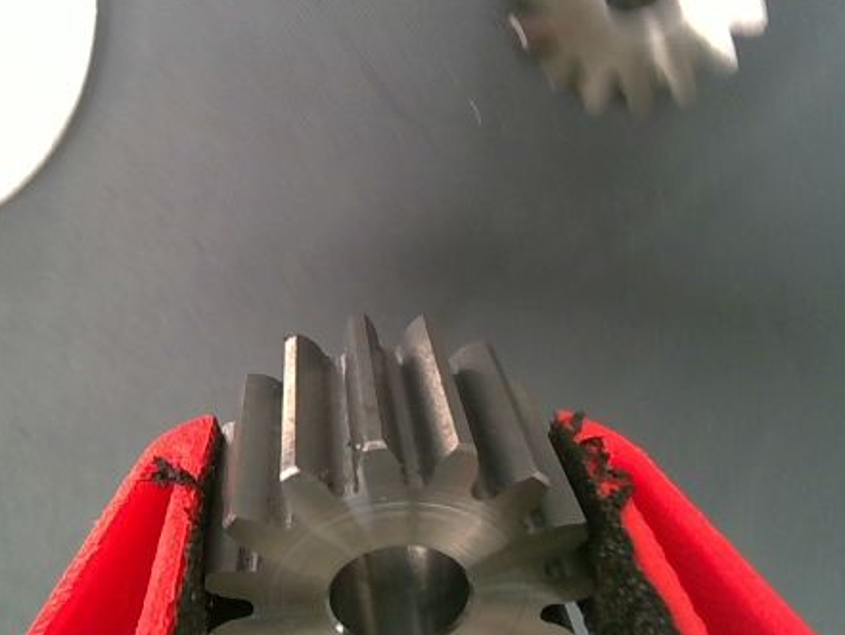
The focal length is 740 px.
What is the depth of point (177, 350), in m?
0.213
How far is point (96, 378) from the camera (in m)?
0.218
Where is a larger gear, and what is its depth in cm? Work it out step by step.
Location: (399, 528)
Edges: (217, 515), (581, 515)
Size in pixels = 581 − 217 = 364 px
Actual size ≈ 3.8 cm
Depth = focal length × actual size ÷ size in pixels = 740 × 3.8 ÷ 364 = 7.7 cm
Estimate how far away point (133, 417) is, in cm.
22.4
